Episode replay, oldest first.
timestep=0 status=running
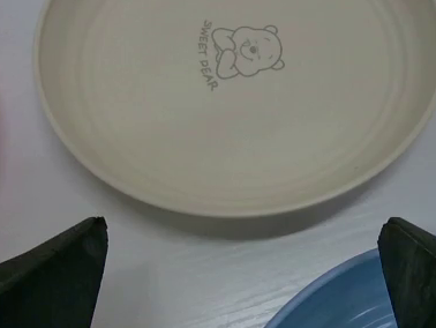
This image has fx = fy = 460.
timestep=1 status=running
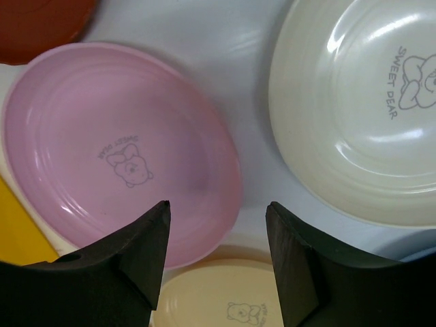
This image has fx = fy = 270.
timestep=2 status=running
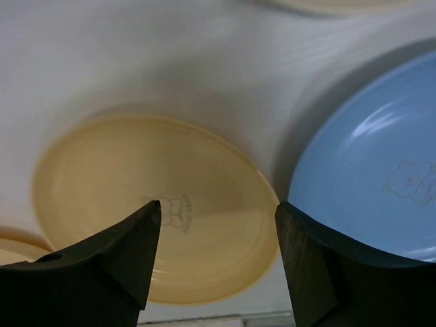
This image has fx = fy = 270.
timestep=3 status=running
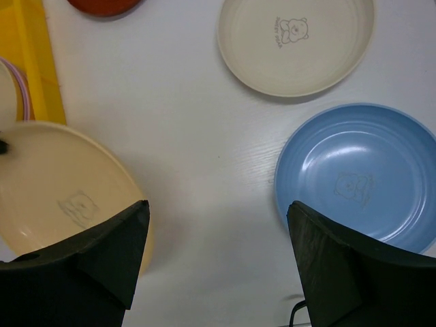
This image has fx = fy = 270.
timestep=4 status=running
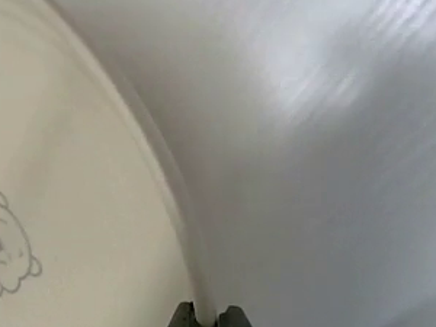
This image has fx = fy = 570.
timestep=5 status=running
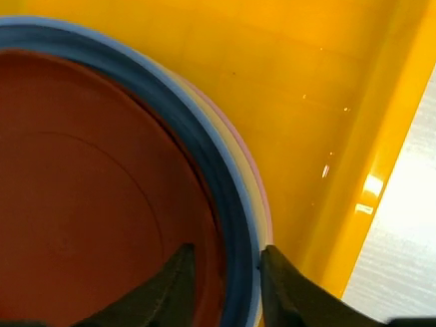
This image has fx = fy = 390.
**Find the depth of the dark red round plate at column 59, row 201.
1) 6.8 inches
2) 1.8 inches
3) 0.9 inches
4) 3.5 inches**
1) 6.8 inches

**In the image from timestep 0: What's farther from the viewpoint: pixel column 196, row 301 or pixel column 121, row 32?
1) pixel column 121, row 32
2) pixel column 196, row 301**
1) pixel column 121, row 32

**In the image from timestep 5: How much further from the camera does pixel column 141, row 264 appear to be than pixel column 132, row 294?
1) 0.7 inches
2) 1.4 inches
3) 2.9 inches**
3) 2.9 inches

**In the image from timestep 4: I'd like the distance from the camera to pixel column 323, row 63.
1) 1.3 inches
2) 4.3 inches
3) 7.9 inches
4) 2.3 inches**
3) 7.9 inches

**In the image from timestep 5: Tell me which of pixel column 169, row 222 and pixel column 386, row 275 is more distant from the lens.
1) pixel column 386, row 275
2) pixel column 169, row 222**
1) pixel column 386, row 275

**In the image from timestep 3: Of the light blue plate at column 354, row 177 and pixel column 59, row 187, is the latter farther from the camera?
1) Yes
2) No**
2) No

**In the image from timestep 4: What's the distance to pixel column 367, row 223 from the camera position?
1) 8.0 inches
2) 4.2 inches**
1) 8.0 inches

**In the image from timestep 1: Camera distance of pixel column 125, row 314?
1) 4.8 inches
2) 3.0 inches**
2) 3.0 inches

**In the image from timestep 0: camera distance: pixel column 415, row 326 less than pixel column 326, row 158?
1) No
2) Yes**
2) Yes

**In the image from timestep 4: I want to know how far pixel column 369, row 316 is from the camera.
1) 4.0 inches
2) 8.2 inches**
2) 8.2 inches

